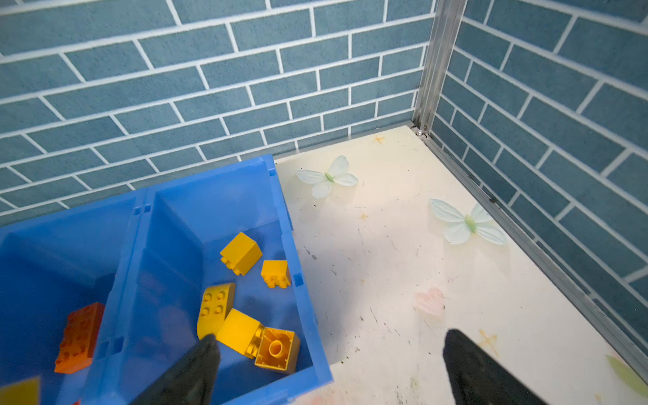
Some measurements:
What's the distance to the point at (567,143) from the camera position? I need it in centimeters. Roughly is fine. Number only.
Answer:
30
From the viewpoint of this shot, is the point at (417,180) under 80 centimeters away? (yes/no)
Answer:
yes
The point at (483,317) closer than 60 centimeters to the lens? (yes/no)
Answer:
yes
how far away is the point at (442,192) from the camera in this shot
I need it in centimeters. Roughly is fine. Number only.
Answer:
39
How much is the distance from the point at (483,317) to the point at (417,180)? I need it in centimeters. Roughly is fine. Number only.
Answer:
22
I'd like to know the distance between the point at (468,283) and the point at (437,214). I need it in centimeters. Roughly is fine. Number only.
Answer:
11
checking depth order, the point at (468,283) or the point at (437,214) nearer the camera?
Answer:
point at (468,283)
